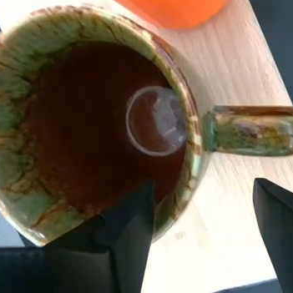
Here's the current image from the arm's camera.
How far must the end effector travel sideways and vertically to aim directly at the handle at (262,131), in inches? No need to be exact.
Right: 1 in, then up: 1 in
